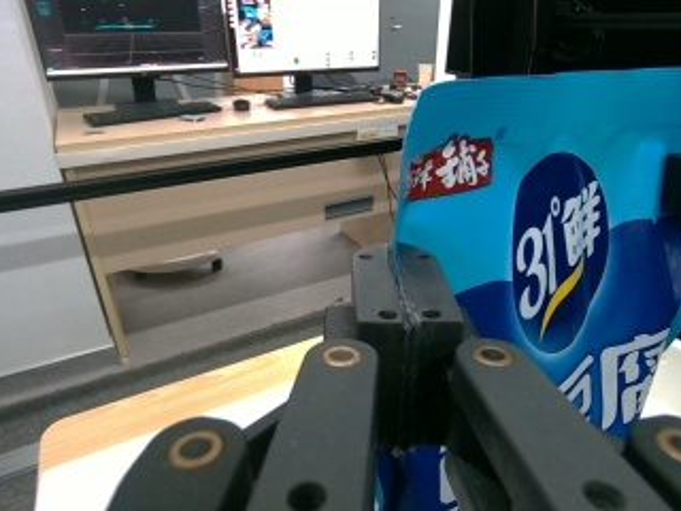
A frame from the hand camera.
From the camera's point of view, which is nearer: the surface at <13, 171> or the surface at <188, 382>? surface at <188, 382>
